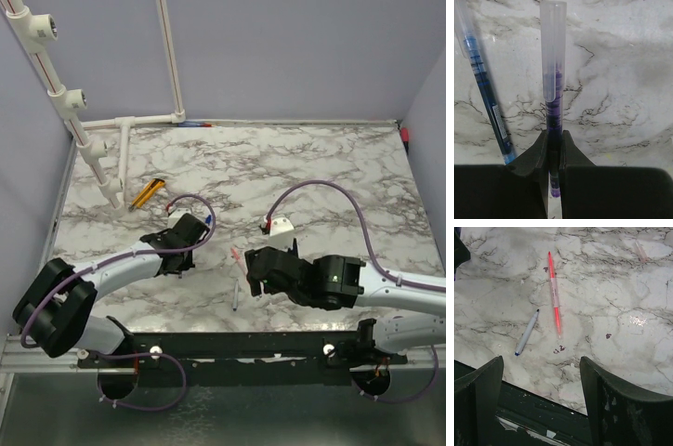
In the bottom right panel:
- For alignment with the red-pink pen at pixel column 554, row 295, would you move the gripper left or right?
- Right!
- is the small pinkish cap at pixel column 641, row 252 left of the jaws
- No
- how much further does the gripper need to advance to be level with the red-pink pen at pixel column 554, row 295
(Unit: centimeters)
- 16.4 cm.
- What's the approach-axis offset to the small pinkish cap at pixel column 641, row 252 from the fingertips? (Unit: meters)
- Estimated 0.202 m.
